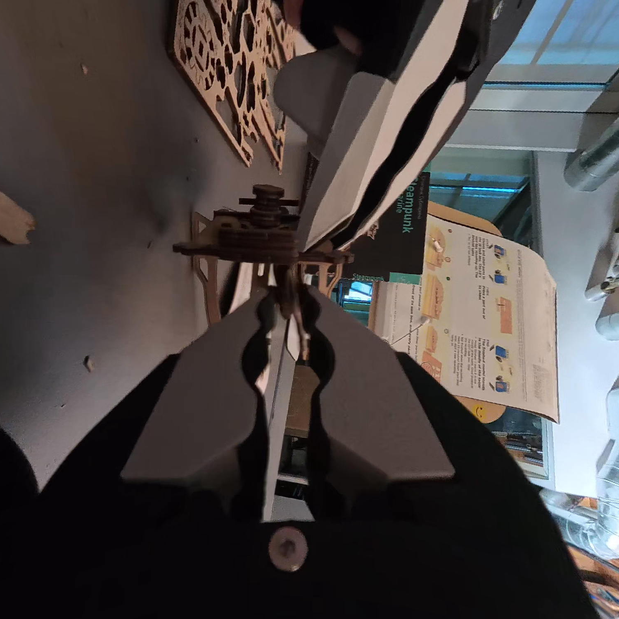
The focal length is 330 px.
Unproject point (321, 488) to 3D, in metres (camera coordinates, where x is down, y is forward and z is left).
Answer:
(0.111, 0.204, -0.007)

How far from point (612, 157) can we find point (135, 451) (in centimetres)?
382.7

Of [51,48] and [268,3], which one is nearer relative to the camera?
[51,48]

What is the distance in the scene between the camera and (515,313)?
55.9 centimetres

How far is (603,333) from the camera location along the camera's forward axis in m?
2.698

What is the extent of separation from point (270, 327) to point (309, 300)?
2.0cm

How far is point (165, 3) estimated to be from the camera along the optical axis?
126mm

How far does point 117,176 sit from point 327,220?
2.97 inches

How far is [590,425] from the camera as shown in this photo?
99.17 inches

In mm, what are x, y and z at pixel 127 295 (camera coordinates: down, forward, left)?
(-5, 121, 68)

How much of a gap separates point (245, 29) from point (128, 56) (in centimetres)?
13.1

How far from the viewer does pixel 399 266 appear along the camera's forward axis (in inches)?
17.09

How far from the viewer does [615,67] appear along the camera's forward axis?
2.906 metres

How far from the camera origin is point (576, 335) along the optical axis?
273.1 centimetres

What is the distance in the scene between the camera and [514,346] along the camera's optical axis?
1.772 ft

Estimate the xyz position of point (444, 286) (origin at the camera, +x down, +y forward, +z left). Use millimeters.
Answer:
(-35, 532, -207)

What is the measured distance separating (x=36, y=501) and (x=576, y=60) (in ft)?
13.622

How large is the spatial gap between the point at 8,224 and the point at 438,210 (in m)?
0.589

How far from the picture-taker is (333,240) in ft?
0.506
